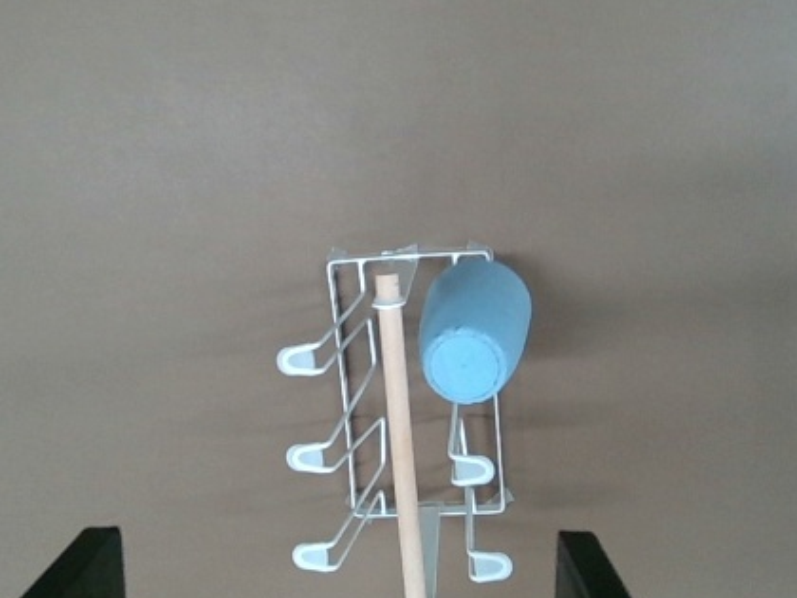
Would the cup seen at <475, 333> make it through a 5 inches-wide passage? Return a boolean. True
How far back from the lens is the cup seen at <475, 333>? About 17.7 inches
